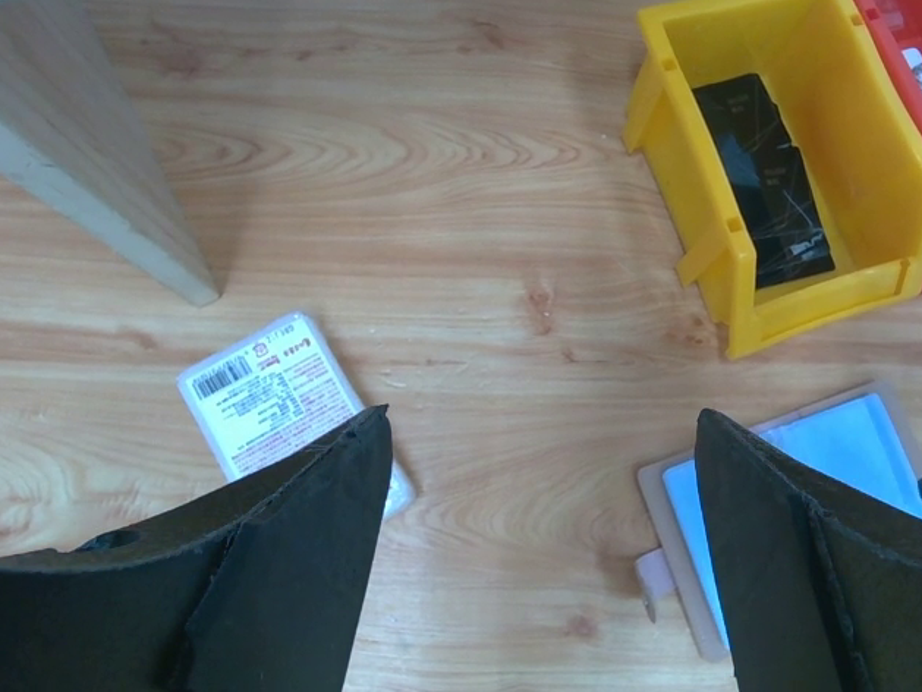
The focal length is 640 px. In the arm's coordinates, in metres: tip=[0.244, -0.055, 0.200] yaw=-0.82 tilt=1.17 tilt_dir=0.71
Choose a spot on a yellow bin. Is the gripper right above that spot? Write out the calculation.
Yellow bin: at (784, 35)
Going straight down, the gripper lands at: (507, 478)
Offset right in the image: about 0.152 m
Offset up in the image: about 0.252 m
Image right, in the arm's axes = (cos(yaw), sin(yaw)) = (cos(-0.82), sin(-0.82)) = (0.682, -0.731)
Image up, in the arm's axes = (-sin(yaw), cos(yaw)) = (0.731, 0.682)
Move = offset right * image right + offset up * image up = 0.152 * (0.682, -0.731) + 0.252 * (0.731, 0.682) = (0.288, 0.061) m
Target = tip + move = (0.244, -0.055) + (0.288, 0.061) = (0.532, 0.006) m
Length of the move = sqrt(0.288^2 + 0.061^2) = 0.294 m
Lined up (within 0.02 m)? 0.294 >= 0.02, so no
